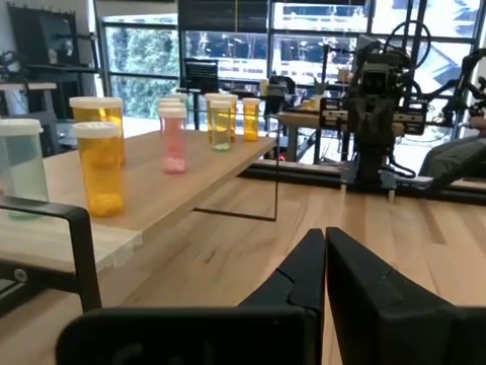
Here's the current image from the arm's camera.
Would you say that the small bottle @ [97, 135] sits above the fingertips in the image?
Yes.

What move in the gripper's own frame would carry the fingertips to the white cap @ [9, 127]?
18.4 cm left, 2.1 cm up and 10.1 cm forward.

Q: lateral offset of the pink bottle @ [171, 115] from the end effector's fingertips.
12.6 cm left.

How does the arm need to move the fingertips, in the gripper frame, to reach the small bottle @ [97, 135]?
13.6 cm left, 1.4 cm up and 11.0 cm forward.

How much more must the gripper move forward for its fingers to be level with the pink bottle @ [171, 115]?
21.6 cm.

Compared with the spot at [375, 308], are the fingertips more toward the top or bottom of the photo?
Top.

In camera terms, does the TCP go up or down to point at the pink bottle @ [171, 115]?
Up.

